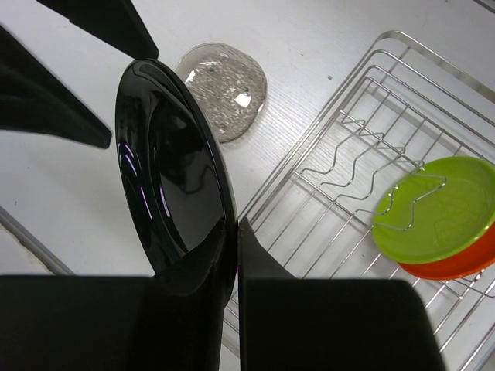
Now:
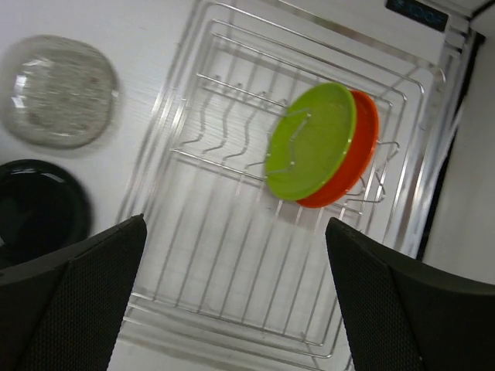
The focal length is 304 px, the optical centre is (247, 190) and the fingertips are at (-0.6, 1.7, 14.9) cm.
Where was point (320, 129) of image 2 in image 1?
[450, 202]
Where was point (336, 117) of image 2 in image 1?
[475, 198]
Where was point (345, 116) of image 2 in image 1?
[487, 202]
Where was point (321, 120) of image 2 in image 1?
[455, 194]
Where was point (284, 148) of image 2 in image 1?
[403, 206]
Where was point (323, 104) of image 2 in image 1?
[463, 180]
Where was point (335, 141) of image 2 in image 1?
[463, 221]
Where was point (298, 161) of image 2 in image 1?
[414, 224]
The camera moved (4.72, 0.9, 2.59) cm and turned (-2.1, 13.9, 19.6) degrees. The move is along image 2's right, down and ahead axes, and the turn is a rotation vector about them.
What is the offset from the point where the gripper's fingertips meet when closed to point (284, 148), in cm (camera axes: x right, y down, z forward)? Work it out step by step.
Same point in image 1: (403, 206)
Lens distortion: small
With the camera's turn undone = (403, 206) rotated by (2.1, -13.9, -19.6) degrees = (315, 157)
Disparity in x = 315 - 284 = 31 px
Pixels from centre = 315 - 247 = 68 px
Depth = (focal length · move right - pixels from centre · move ahead) / disparity = (304 · 4.72 - 68 · 2.59) / 31 = (1434.88 - 176.12) / 31 = 1258.76 / 31 = 40.6 cm
Right of the camera = (x - centre x) · depth / focal length = (284 - 247) · 40.6 / 304 = 4.9 cm
Down from the camera = (y - centre y) · depth / focal length = (148 - 190) · 40.6 / 304 = -5.6 cm
From the fingertips = (right, down, depth) - fingertips = (4.9, -5.6, 40.6) - (-0.6, 1.7, 14.9) = (5.5, -7.3, 25.7) cm
Would the fingertips close on that exact spot? no
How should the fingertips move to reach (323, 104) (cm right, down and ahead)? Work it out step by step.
Same point in image 1: (463, 180)
Lens distortion: small, but the point shifts too little to triangulate reliably
Estimated depth ≈ 35.5 cm
Right of the camera = (x - centre x) · depth / focal length = (323 - 247) · 35.5 / 304 = 8.9 cm
Down from the camera = (y - centre y) · depth / focal length = (104 - 190) · 35.5 / 304 = -10.0 cm
From the fingertips = (right, down, depth) - fingertips = (8.9, -10.0, 35.5) - (-0.6, 1.7, 14.9) = (9.5, -11.7, 20.6) cm
Would the fingertips close on that exact spot? no
